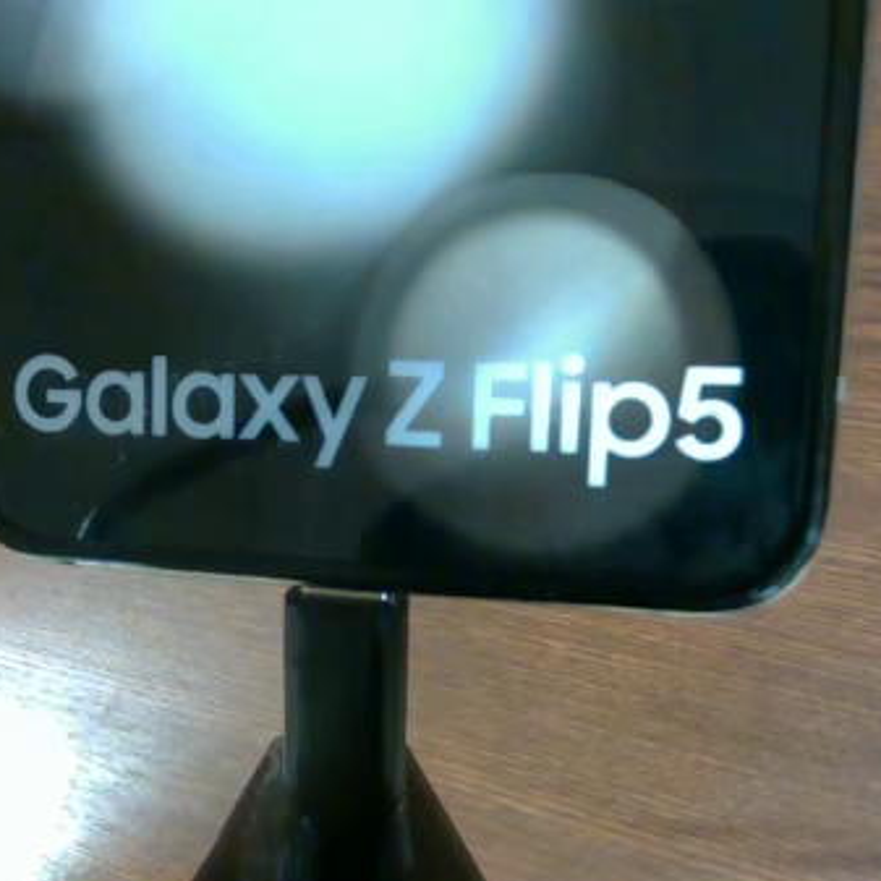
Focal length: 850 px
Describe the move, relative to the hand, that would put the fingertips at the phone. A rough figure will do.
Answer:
right 0 inches; up 2 inches; back 0 inches
